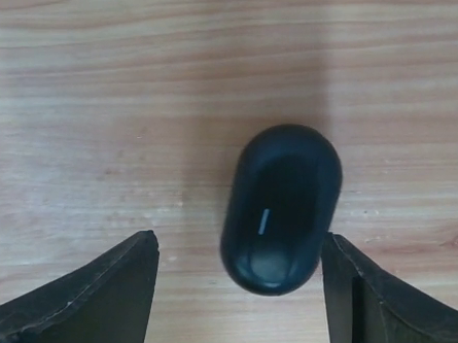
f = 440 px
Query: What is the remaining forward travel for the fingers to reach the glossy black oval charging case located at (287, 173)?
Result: 2.1 centimetres
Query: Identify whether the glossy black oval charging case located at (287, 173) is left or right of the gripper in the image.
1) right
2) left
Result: 1) right
